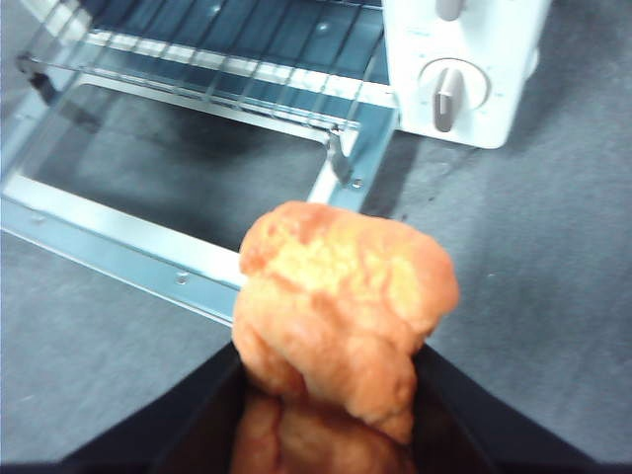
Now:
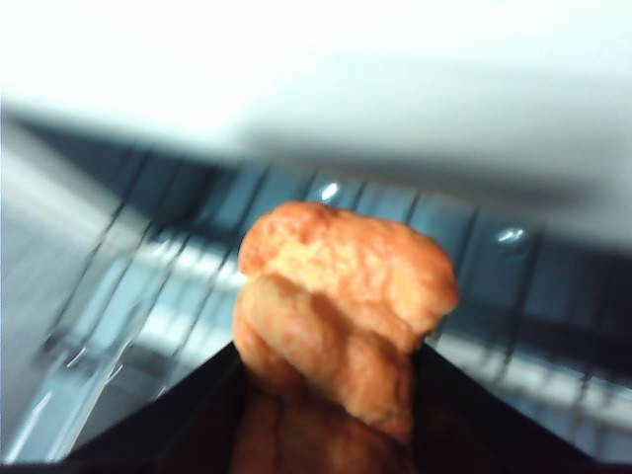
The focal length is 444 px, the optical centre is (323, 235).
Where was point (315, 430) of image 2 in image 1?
moved
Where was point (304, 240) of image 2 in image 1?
moved
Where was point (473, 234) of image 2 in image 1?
[304, 30]
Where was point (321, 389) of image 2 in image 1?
moved
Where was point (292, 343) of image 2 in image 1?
moved
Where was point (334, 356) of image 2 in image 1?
moved
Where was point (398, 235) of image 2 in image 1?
moved
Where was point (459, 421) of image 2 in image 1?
on the gripper
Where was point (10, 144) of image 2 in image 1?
out of view
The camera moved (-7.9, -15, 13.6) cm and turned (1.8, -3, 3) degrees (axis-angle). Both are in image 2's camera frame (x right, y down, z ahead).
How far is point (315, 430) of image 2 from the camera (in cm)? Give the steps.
Match in image 1: it moved, so can't triangulate
Estimated depth ~ 9.7 cm
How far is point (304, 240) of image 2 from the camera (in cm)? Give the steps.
Match in image 1: it moved, so can't triangulate
Estimated depth ~ 10.7 cm
